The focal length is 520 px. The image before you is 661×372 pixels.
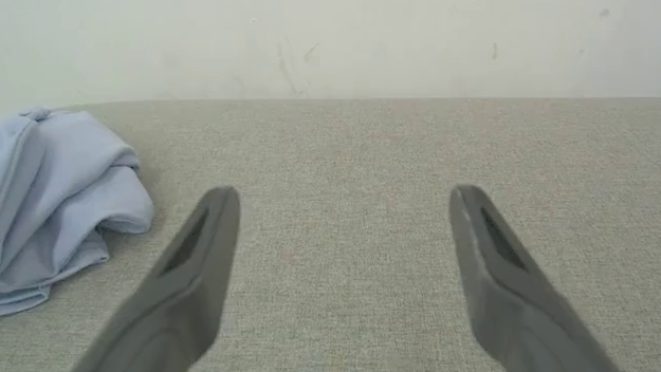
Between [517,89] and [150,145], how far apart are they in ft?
1.492

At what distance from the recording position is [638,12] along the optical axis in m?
0.579

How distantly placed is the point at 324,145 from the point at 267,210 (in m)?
0.091

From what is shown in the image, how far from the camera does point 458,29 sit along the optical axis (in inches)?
24.07

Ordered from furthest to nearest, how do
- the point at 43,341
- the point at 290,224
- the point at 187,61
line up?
the point at 187,61
the point at 290,224
the point at 43,341

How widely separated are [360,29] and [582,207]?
1.233 feet

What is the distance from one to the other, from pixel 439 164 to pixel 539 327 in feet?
1.055

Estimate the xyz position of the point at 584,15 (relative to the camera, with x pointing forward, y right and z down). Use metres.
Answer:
(0.588, 0.303, -0.203)

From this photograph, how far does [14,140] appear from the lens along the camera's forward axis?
1.014 feet

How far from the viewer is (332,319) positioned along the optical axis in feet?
0.917

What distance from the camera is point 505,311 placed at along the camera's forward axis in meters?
0.079

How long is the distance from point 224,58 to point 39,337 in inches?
17.49

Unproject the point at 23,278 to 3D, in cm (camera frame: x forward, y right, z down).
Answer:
(29.6, -16.6, 4.9)

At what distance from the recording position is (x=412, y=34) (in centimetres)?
62.1

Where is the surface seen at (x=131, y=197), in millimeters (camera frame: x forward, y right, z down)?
(335, -124, 6)

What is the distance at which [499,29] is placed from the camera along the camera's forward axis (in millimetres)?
607

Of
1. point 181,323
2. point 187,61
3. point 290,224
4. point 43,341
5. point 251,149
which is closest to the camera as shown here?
point 181,323

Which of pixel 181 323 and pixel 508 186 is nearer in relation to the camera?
pixel 181 323

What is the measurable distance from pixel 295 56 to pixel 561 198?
15.99 inches

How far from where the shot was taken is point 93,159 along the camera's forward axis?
1.129ft

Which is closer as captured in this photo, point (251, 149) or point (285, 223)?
point (285, 223)

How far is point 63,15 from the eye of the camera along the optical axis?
64.1 cm

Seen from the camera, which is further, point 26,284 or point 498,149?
point 498,149
